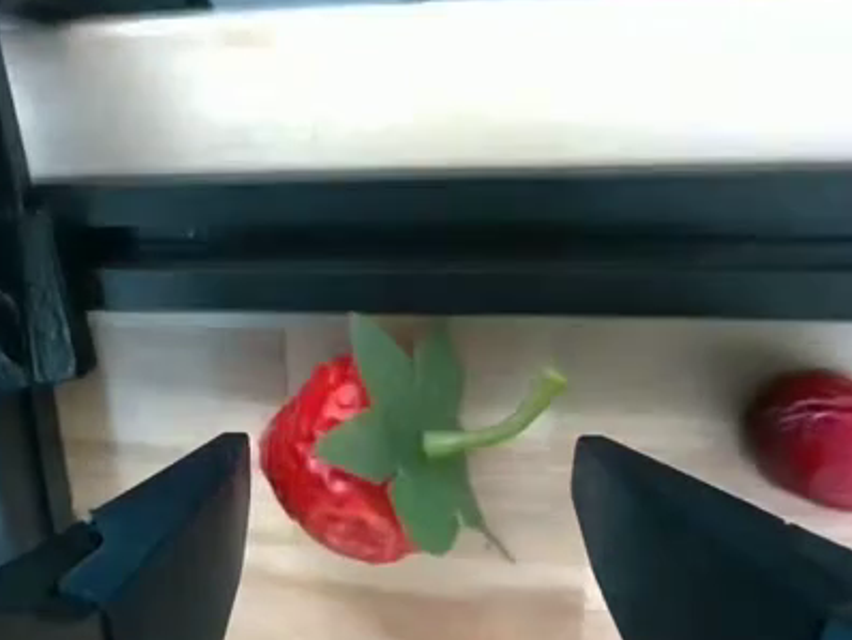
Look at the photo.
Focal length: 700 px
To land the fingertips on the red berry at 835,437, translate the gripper 6.2 cm to the right, 0.7 cm up and 0.5 cm back.
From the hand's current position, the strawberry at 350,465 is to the left.
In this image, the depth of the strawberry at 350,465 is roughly 10.8 cm.
